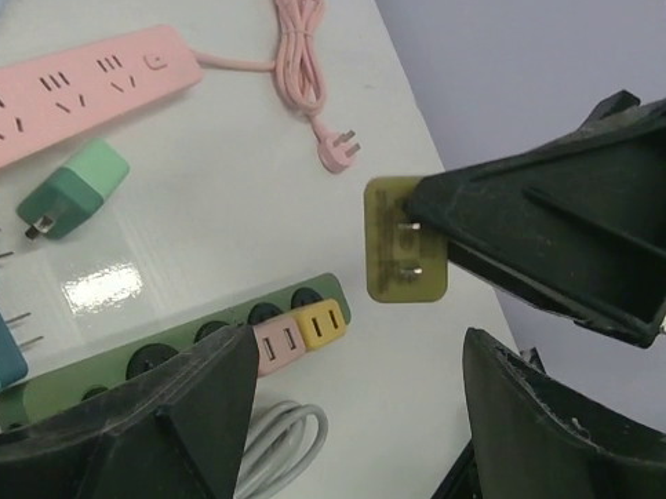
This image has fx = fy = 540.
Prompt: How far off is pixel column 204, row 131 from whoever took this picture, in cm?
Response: 42.3 centimeters

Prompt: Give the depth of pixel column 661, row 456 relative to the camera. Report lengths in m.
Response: 0.058 meters

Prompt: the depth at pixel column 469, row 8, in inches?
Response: 28.6 inches

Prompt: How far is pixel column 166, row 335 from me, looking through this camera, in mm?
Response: 307 millimeters

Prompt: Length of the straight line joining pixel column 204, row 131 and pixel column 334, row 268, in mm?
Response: 160 millimeters

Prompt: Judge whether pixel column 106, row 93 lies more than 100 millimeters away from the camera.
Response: yes

